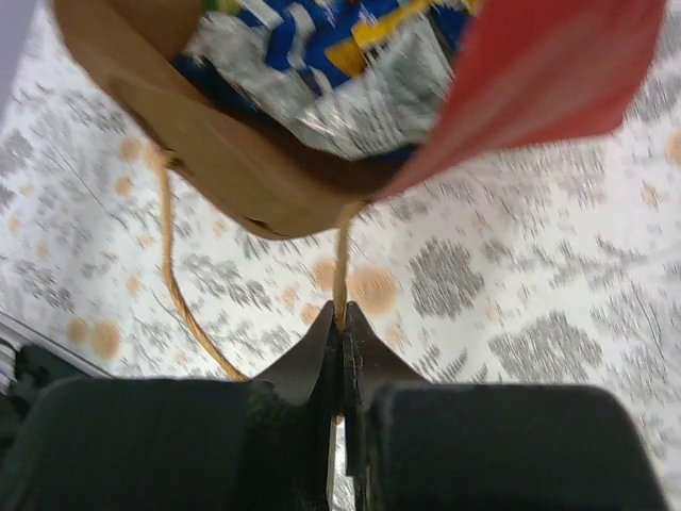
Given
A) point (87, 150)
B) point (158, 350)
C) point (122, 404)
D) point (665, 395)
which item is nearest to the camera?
point (122, 404)

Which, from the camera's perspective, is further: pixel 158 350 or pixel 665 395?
pixel 158 350

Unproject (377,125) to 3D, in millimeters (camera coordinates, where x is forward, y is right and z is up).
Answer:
(188, 15, 61)

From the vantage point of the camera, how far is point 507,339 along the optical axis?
12.36 inches

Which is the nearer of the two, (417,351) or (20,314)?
(417,351)

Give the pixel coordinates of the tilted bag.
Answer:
(532,75)

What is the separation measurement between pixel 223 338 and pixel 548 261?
286 millimetres

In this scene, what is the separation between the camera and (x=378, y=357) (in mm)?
94

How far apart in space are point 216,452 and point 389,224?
1.059 ft

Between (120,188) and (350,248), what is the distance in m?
0.265

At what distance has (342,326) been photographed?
119mm

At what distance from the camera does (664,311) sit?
0.932 feet

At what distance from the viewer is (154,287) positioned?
418 millimetres

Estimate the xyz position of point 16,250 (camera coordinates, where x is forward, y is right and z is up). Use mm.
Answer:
(482, -384, 11)

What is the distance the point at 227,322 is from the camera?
0.389 m

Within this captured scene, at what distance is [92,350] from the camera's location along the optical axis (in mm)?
438

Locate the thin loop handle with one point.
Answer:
[341,266]

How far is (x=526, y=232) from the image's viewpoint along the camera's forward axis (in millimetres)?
314

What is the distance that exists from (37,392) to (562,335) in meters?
0.506
